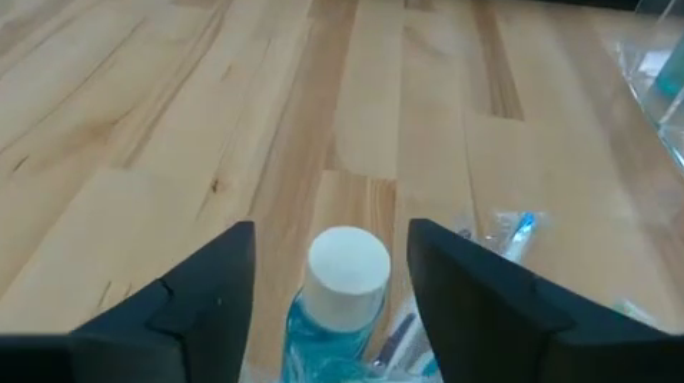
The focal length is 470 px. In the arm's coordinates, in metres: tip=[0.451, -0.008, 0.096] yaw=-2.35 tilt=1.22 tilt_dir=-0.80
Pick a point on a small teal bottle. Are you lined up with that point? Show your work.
Small teal bottle: pixel (338, 302)
Going straight down, the gripper lands at: (330, 290)
Gap right in the picture ≈ 0.002 m
Gap up in the picture ≈ -0.002 m
Picture right, in the arm's axes = (cos(yaw), sin(yaw)) = (cos(-2.35), sin(-2.35)) = (-0.703, -0.711)
Picture up, in the arm's axes = (-sin(yaw), cos(yaw)) = (0.711, -0.703)
Move = gap right * picture right + gap up * picture up = 0.002 * (-0.703, -0.711) + (-0.002) * (0.711, -0.703) = (-0.003, 0.000) m
Target = tip + move = (0.451, -0.008) + (-0.003, 0.000) = (0.448, -0.008) m
Distance to move = sqrt((-0.003)^2 + 0.000^2) = 0.003 m
Lined up (within 0.02 m)? 0.003 < 0.02, so yes
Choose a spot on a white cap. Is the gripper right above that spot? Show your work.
White cap: pixel (347, 273)
Going straight down, the gripper lands at: (330, 290)
Gap right in the picture ≈ 0.004 m
Gap up in the picture ≈ 0.003 m
Picture right, in the arm's axes = (cos(yaw), sin(yaw)) = (cos(-2.35), sin(-2.35)) = (-0.703, -0.711)
Picture up, in the arm's axes = (-sin(yaw), cos(yaw)) = (0.711, -0.703)
Move = gap right * picture right + gap up * picture up = 0.004 * (-0.703, -0.711) + 0.003 * (0.711, -0.703) = (-0.001, -0.005) m
Target = tip + move = (0.451, -0.008) + (-0.001, -0.005) = (0.450, -0.013) m
Distance to move = sqrt((-0.001)^2 + (-0.005)^2) = 0.005 m
Lined up (within 0.02 m)? 0.005 < 0.02, so yes
